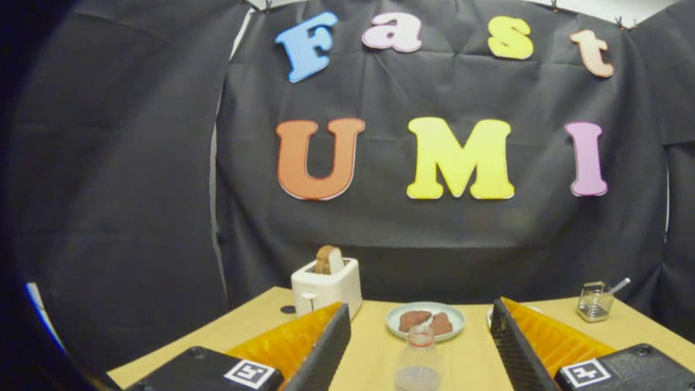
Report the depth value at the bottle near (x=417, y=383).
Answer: 23.5cm.
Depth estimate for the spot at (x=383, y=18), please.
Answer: 93.8cm.
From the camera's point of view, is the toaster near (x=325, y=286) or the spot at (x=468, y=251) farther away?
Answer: The spot at (x=468, y=251).
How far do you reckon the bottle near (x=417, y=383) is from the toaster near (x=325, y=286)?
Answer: 38.5cm.
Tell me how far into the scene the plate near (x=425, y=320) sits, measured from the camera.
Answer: 62.0cm.
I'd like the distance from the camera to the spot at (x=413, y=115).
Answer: 88.3cm.
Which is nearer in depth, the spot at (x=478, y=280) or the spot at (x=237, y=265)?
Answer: The spot at (x=478, y=280).
